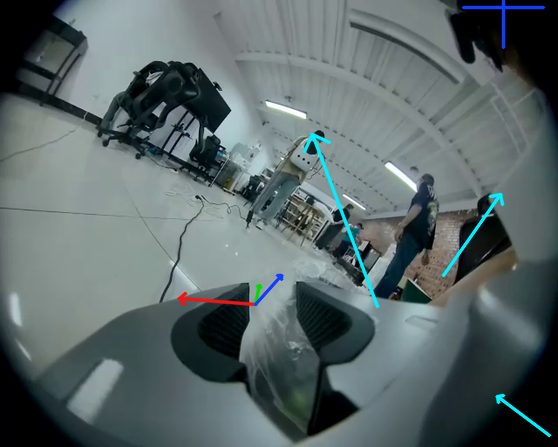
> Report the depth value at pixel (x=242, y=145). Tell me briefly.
Roughly 3.72m from the viewpoint.
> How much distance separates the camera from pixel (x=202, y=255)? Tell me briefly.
Roughly 0.51m from the viewpoint.
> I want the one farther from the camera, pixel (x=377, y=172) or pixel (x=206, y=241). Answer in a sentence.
That's pixel (x=377, y=172).
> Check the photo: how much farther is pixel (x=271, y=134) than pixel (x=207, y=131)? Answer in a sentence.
I'd say 2.21m.
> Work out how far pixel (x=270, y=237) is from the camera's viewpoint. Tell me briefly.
1.61m from the camera.
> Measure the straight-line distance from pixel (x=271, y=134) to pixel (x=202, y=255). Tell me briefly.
Around 5.67m.
